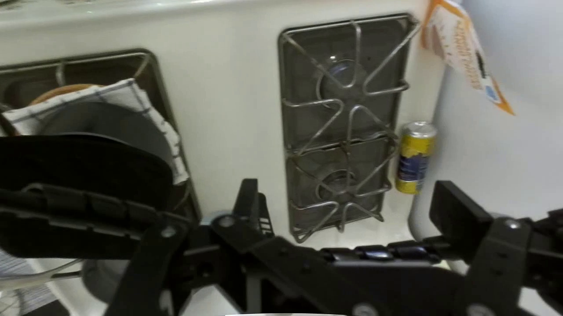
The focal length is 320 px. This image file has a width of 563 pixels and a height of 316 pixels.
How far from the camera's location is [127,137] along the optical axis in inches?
13.58

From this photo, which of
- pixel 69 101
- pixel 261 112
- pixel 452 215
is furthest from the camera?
pixel 261 112

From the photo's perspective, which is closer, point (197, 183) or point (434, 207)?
point (434, 207)

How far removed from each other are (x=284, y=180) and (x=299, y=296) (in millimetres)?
536

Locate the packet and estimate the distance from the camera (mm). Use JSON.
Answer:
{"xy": [462, 48], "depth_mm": 407}

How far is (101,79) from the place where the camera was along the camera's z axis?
423 mm

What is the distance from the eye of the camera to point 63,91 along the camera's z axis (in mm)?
383

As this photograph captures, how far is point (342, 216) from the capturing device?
0.70 metres

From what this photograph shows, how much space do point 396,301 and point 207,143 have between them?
0.47 m

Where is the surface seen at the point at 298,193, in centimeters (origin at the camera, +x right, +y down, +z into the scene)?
(3.1, 6.8, 64.2)

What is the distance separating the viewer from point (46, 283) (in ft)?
1.94

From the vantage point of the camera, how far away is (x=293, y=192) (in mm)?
636

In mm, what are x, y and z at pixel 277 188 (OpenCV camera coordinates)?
(-10, 56, 620)

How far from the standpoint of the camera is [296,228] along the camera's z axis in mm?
699

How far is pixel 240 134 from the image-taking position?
20.91 inches

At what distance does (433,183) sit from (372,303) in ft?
2.29

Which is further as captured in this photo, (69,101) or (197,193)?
(197,193)

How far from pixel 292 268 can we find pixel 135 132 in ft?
1.07
